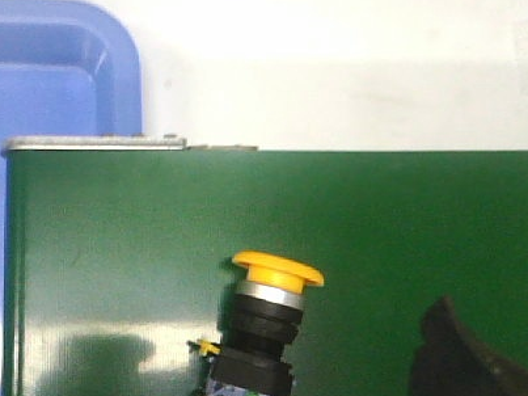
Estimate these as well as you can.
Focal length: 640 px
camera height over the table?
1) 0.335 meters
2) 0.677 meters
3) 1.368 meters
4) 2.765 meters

1

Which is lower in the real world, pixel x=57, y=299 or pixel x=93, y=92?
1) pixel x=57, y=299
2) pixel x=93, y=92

2

